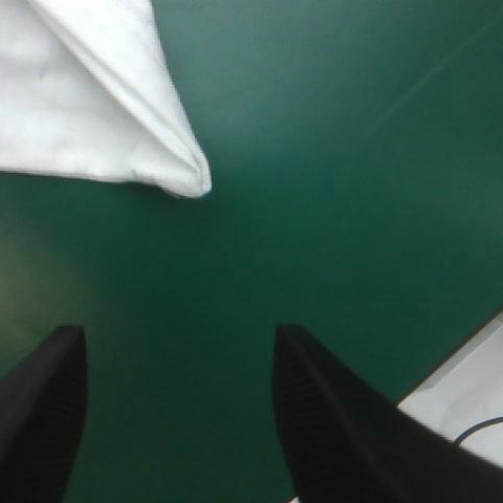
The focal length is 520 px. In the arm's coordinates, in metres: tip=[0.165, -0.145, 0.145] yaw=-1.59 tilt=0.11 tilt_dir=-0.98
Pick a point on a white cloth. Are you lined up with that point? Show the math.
White cloth: at (26, 86)
Where the gripper would land: (164, 253)
Gap right in the image ≈ -0.041 m
Gap up in the image ≈ 0.060 m
Image right, in the arm's axes = (cos(yaw), sin(yaw)) = (cos(-1.59), sin(-1.59)) = (-0.019, -1.000)
Image up, in the arm's axes = (-sin(yaw), cos(yaw)) = (1.000, -0.019)
Move = gap right × image right + gap up × image up = -0.041 × (-0.019, -1.000) + 0.060 × (1.000, -0.019) = (0.061, 0.040) m
New position = tip + move = (0.165, -0.145) + (0.061, 0.040) = (0.226, -0.105) m
Distance to move = √(0.061² + 0.040²) = 0.073 m
Lined up (within 0.02 m)? 0.073 ≥ 0.02, so no
